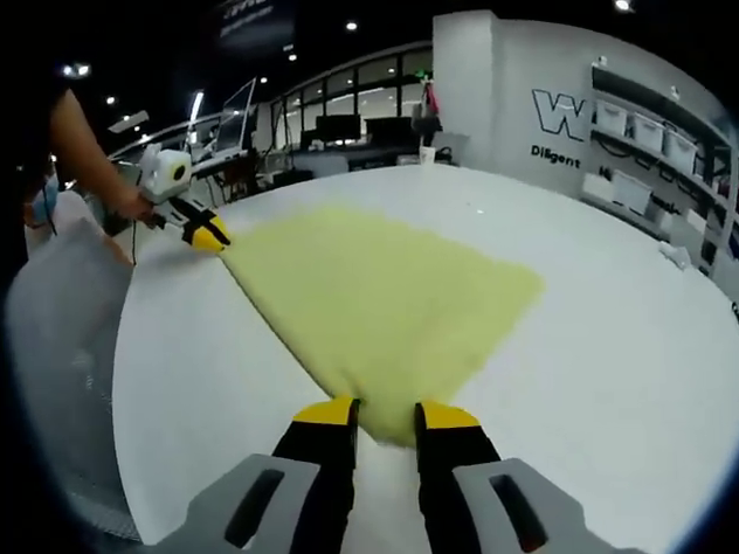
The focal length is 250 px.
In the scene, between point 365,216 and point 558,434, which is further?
point 365,216

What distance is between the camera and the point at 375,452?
10.0 centimetres

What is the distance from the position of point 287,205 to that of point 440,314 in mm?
418

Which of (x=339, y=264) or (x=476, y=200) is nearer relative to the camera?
(x=339, y=264)

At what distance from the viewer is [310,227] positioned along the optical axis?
1.171ft

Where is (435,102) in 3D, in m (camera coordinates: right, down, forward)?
(0.662, -1.855, 2.067)

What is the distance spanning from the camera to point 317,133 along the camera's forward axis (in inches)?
96.51

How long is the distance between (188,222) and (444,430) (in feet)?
1.242

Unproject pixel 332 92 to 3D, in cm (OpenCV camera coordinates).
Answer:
(-79.9, -375.8, 398.5)

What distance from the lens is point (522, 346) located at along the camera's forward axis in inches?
5.94

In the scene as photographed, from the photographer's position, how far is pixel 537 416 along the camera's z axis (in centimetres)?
10.3

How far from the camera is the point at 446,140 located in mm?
2098

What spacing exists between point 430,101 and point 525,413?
9.173 feet

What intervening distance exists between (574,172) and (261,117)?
6.743 metres

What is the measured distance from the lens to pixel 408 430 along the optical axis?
0.109 meters

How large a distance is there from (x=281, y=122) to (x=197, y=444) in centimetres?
710.2

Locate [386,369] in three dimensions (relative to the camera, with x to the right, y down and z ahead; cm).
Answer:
(1.0, 5.7, 14.4)

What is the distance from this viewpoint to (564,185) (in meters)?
1.730

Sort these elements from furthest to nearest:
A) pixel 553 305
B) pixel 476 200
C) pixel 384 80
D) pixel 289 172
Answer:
pixel 384 80 → pixel 289 172 → pixel 476 200 → pixel 553 305

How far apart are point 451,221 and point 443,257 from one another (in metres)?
0.131

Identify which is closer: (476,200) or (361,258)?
(361,258)

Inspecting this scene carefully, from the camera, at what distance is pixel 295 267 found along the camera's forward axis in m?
0.257

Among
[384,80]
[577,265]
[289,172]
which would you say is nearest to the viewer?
[577,265]
